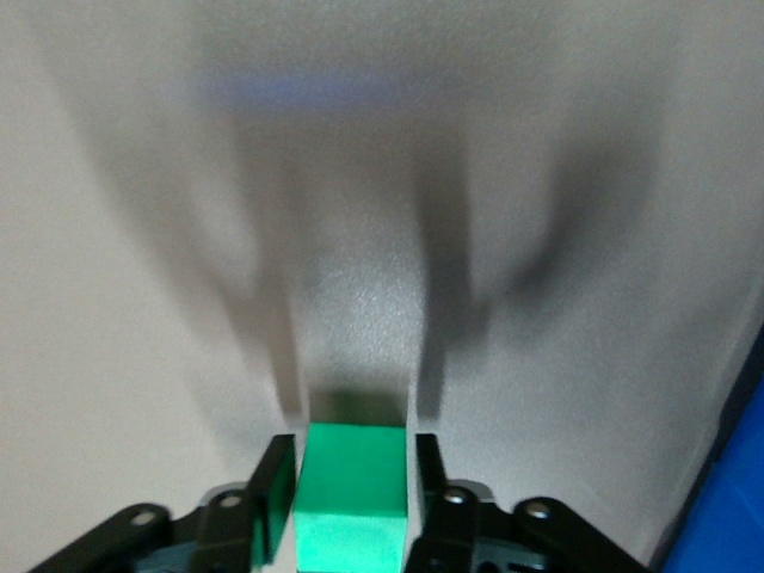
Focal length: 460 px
The distance from the gripper fingertips to the green cube at [351, 507] is what? In mm, please. Just the number.
=> 27
